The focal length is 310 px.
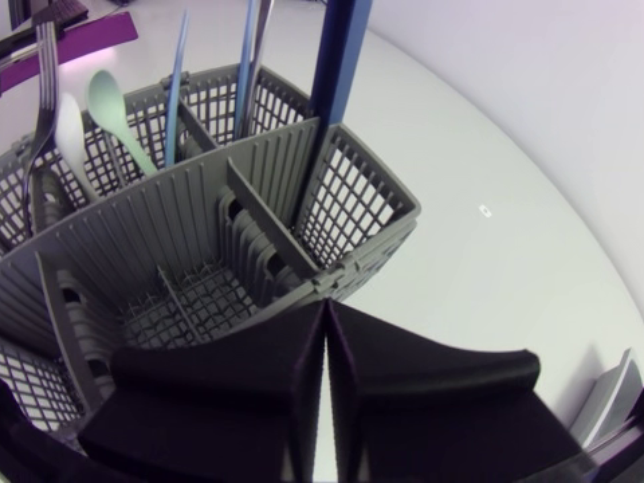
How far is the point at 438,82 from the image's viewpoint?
1.753 feet

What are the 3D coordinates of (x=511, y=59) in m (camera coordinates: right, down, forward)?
(0.361, -0.342, 0.420)

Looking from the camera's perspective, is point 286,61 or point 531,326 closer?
point 531,326

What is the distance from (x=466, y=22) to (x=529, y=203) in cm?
39.5

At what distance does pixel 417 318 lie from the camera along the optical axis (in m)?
0.240

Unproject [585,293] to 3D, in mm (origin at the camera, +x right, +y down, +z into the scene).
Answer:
(381, 82, 316)

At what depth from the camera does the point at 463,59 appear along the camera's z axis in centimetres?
50.2

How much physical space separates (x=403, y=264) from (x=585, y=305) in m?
0.308

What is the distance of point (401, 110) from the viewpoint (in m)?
0.419

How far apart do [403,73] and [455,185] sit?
30.2 cm

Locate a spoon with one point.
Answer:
(112, 110)

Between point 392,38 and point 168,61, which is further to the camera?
point 392,38

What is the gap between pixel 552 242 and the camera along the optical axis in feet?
1.147

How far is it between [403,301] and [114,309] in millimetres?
224

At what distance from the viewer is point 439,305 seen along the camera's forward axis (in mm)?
252

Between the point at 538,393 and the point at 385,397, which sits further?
the point at 538,393

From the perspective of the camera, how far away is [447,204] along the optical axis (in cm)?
32.7

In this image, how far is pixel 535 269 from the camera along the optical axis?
1.021 ft
